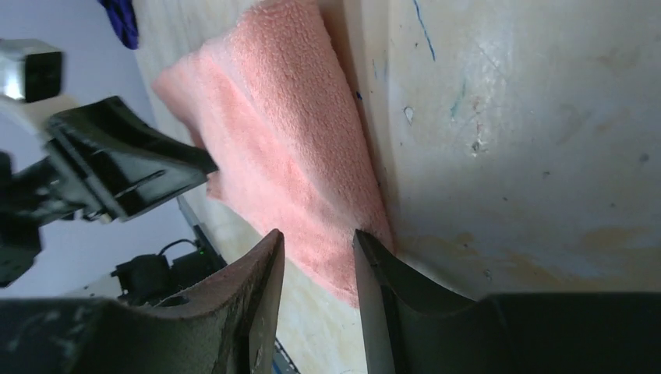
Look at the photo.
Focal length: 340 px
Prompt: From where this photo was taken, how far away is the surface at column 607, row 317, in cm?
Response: 3.3

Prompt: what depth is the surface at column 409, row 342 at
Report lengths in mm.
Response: 57

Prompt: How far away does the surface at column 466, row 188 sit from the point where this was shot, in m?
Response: 0.101

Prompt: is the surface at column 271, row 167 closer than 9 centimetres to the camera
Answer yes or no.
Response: no

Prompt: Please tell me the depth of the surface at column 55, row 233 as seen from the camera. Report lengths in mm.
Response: 727

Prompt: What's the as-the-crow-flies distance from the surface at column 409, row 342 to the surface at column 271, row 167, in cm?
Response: 14.4

